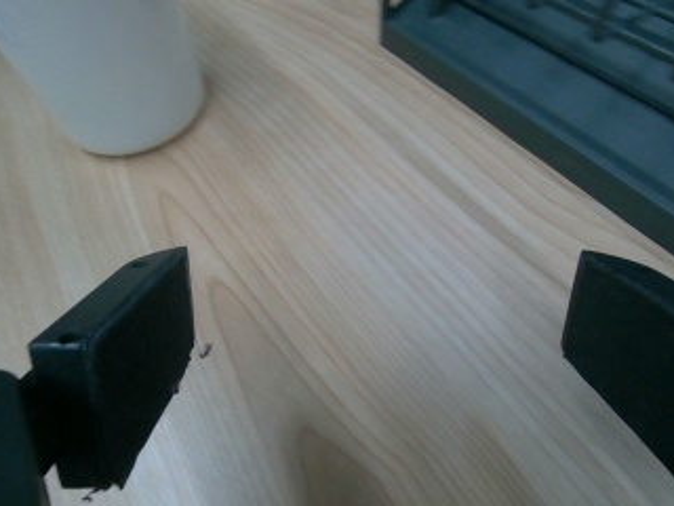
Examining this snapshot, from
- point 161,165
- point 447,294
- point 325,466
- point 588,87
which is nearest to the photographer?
point 325,466

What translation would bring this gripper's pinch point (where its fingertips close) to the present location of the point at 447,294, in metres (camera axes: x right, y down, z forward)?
(0.028, 0.007, 0.037)

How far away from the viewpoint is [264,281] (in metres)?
0.156

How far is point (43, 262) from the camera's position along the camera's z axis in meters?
0.167

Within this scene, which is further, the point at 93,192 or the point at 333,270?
the point at 93,192

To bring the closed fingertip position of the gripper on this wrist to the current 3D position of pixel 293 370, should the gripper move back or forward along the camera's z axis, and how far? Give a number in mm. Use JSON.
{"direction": "forward", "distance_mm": 26}

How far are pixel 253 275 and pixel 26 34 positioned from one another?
107 mm

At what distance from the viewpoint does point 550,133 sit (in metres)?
0.168

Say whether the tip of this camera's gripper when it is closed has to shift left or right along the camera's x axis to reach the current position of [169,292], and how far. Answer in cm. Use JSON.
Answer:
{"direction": "left", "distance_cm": 3.8}

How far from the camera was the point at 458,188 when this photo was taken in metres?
0.174

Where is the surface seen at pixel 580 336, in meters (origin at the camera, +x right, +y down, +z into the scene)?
(0.048, 0.016, 0.090)

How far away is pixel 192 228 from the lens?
0.563 feet

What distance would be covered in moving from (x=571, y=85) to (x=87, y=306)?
7.06 inches

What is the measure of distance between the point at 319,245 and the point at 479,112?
93 mm

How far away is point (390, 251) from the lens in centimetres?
16.0

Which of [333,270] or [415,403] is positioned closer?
[415,403]

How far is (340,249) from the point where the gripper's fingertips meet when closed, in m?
0.050

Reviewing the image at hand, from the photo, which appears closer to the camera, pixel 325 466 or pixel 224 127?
pixel 325 466

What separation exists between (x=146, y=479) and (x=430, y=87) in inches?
7.39

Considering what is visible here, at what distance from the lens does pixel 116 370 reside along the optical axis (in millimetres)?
66

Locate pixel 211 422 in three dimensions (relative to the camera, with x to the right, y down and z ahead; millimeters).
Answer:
(-36, 49, 131)

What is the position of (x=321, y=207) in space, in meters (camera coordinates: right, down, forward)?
(-0.006, -0.017, 0.173)

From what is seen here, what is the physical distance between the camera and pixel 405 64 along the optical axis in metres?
0.220

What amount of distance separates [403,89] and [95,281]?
151 mm

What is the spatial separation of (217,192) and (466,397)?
11.8cm

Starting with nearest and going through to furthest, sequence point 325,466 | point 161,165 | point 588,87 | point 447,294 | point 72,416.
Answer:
point 72,416
point 325,466
point 447,294
point 588,87
point 161,165

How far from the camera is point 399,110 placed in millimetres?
201
